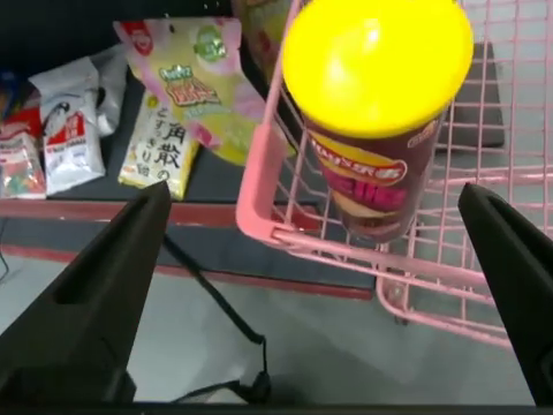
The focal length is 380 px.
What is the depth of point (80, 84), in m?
0.646
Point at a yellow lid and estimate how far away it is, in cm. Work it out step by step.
Pixel: (379, 52)
Opposite edges: (283, 69), (468, 69)
Size in pixels = 468 - 283 = 185 px
Actual size ≈ 6.5 cm
Depth = focal length · actual size / size in pixels = 380 · 6.5 / 185 = 13.4 cm
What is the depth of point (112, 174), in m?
0.616
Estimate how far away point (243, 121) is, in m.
0.423
